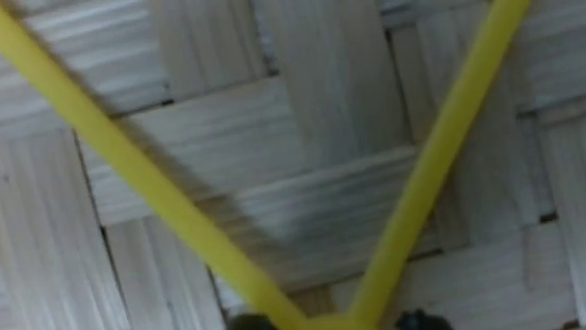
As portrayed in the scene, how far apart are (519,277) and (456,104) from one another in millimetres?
23

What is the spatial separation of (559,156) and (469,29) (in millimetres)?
20

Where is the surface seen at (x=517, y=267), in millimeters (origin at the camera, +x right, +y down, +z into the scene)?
(28, 13, 121)

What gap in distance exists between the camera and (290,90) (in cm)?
12.3

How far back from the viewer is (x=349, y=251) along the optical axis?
0.399ft

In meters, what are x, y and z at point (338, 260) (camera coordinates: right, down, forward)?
(0.006, 0.012, 0.122)

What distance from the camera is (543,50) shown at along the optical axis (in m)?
0.122

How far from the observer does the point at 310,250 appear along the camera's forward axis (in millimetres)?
122

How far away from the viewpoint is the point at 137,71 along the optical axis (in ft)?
0.419

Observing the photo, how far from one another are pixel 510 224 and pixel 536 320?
13mm

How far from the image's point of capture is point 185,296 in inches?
4.94

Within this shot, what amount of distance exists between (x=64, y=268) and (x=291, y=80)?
40 mm

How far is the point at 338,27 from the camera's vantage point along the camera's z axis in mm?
122

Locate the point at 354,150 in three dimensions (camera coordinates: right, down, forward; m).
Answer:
(0.008, -0.002, 0.122)

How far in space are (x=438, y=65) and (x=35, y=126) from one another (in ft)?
0.178

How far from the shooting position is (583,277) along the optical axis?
120 millimetres

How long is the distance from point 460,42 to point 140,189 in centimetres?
4.5

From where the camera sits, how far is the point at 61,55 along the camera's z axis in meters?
0.129
